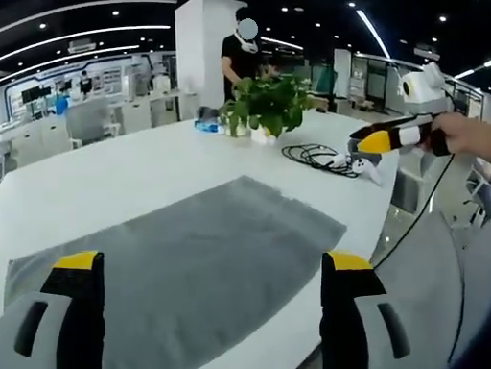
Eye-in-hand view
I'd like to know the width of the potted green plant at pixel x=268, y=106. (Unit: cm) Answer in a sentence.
The span of the potted green plant at pixel x=268, y=106 from edge to edge is 24.4 centimeters.

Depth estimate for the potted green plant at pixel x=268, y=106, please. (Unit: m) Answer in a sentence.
Measured from the camera, the potted green plant at pixel x=268, y=106 is 0.739 meters away.

